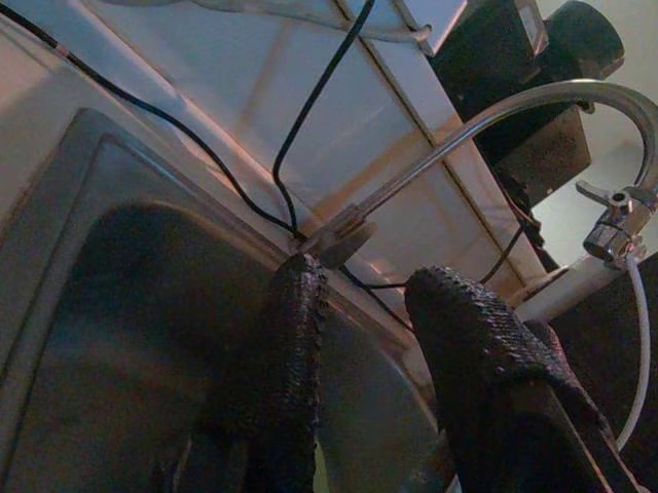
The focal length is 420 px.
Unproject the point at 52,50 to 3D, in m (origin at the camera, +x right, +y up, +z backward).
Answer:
(-0.198, 0.138, -0.295)

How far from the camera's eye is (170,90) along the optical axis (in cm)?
36.5

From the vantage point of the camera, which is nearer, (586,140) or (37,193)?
(37,193)

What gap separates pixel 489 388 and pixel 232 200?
361 millimetres

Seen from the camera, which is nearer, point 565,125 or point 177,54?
point 177,54

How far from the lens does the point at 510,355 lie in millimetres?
63

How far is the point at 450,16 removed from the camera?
1.189 ft

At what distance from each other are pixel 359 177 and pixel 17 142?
1.082 ft

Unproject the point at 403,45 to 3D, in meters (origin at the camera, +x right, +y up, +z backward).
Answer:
(0.068, 0.186, -0.386)

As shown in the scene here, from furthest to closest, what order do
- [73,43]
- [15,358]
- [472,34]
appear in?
[472,34] → [73,43] → [15,358]

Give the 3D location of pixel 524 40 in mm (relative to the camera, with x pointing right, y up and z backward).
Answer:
(246, 260, -523)

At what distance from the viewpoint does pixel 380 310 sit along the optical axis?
0.561 metres

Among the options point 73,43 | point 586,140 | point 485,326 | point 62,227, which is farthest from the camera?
point 586,140

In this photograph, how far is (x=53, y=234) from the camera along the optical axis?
19.9 cm

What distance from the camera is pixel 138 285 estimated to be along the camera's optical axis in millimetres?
358

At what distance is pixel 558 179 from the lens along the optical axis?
0.604 m

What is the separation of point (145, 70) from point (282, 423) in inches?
14.50

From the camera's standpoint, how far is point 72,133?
10.15 inches

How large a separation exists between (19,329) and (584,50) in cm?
71.0

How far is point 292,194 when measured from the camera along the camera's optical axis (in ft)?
1.534

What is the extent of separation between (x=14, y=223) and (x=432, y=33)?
0.348m

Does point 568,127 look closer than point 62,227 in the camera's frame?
No

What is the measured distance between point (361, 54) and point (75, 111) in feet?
0.801
